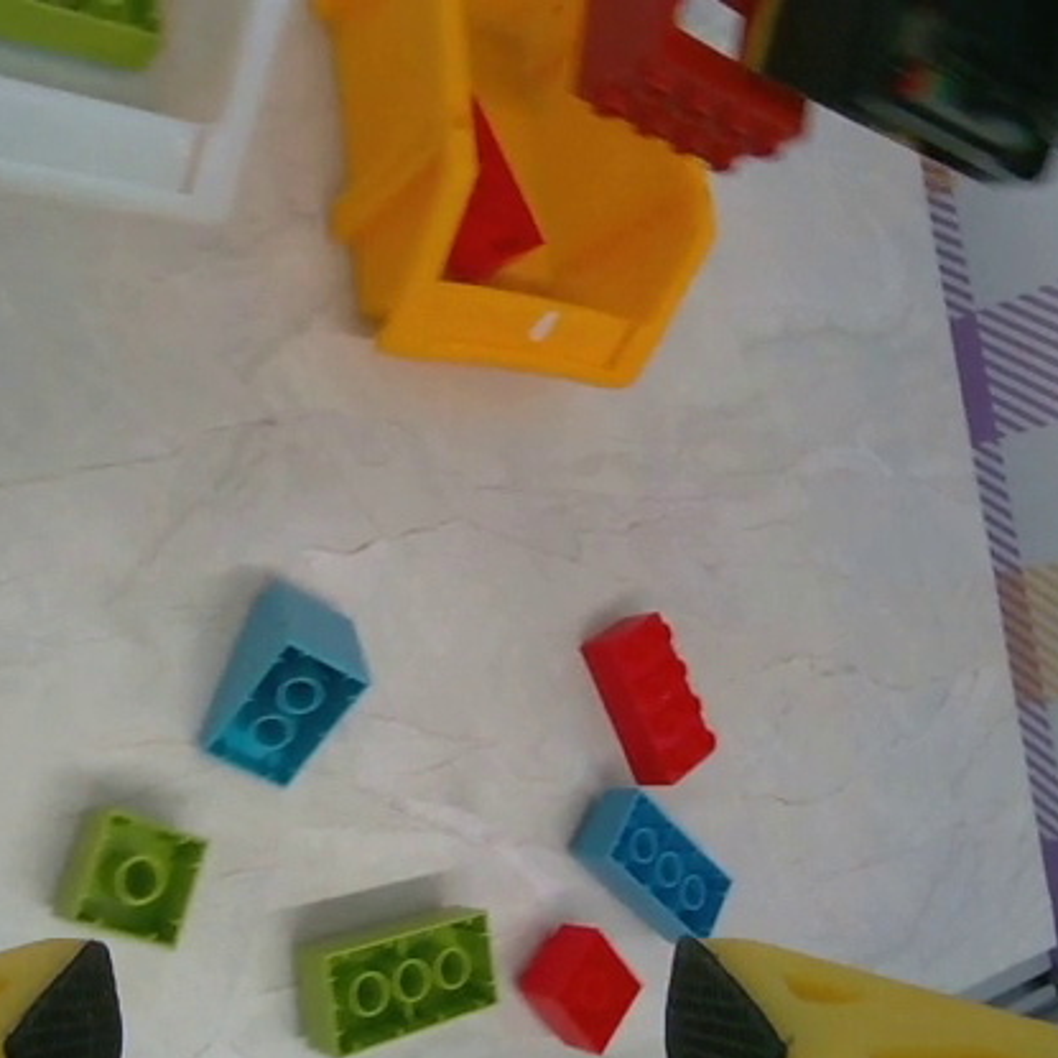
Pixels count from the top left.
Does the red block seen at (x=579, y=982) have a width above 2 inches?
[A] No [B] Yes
A
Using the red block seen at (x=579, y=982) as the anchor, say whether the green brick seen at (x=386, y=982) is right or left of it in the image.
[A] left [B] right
A
